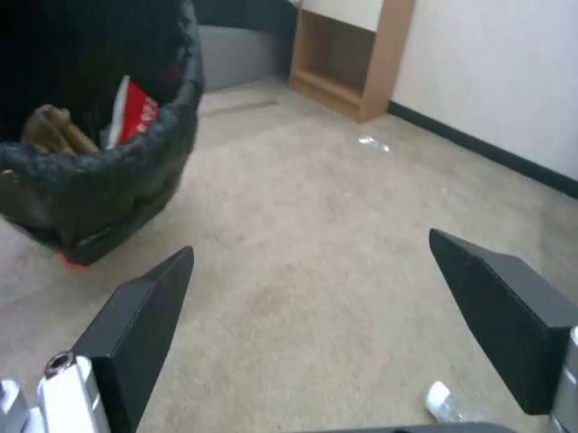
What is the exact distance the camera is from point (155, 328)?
0.099 m

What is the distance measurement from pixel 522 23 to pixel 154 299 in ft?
4.865

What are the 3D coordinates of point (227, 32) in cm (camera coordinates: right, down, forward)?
(-24.2, -53.3, 115.5)

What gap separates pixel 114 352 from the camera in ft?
0.251

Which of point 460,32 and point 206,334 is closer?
point 206,334

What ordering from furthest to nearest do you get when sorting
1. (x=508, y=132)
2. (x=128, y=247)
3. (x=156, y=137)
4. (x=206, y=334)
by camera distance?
(x=508, y=132), (x=128, y=247), (x=206, y=334), (x=156, y=137)

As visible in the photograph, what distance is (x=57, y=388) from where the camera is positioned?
0.222 feet

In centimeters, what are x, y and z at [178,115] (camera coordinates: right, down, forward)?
(-12.0, -8.0, 32.2)

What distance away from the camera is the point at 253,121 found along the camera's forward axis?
1039 millimetres

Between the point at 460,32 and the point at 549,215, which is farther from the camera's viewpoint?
the point at 460,32

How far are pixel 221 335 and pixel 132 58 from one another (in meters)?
0.330

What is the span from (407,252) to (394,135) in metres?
0.692

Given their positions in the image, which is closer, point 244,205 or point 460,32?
point 244,205

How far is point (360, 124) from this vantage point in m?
1.268

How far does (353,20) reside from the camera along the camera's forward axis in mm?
1170

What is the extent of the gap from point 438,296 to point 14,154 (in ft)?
2.085

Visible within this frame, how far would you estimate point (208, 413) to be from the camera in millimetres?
339

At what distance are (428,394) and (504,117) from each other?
1.179m

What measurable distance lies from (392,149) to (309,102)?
1.397ft

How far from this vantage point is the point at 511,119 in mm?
1197

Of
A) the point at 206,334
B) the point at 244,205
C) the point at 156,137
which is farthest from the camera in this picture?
the point at 244,205

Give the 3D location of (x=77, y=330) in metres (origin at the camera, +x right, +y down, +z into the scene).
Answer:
(-0.272, 0.114, 0.378)

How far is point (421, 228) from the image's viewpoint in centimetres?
74.6
